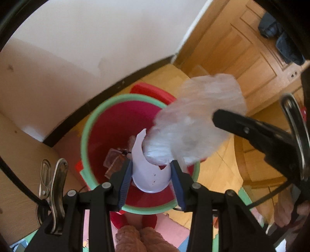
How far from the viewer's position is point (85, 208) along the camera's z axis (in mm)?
65

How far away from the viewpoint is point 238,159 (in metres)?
0.949

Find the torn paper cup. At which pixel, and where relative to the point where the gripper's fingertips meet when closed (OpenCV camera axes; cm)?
(149,174), offset (-0.1, 0.8, -1.5)

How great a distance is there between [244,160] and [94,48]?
1.410 m

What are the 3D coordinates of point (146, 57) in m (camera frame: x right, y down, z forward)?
(-0.028, -0.535, 0.727)

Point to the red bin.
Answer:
(116, 123)

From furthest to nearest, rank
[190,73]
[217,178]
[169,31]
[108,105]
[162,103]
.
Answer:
[190,73]
[217,178]
[169,31]
[162,103]
[108,105]

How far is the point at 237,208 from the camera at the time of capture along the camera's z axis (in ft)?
0.169

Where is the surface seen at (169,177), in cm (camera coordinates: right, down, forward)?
(1.9, 4.6, 11.5)

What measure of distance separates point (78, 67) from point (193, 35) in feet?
3.333

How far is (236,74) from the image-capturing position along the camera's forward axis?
76.8cm

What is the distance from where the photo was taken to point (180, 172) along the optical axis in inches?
3.91

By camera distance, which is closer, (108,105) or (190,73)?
(108,105)

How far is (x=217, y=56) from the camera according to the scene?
781mm

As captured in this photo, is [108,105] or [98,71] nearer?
[108,105]

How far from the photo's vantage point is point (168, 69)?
3.581ft

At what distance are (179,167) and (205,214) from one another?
0.058m

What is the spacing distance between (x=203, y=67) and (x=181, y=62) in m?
0.246

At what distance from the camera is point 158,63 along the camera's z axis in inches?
37.71
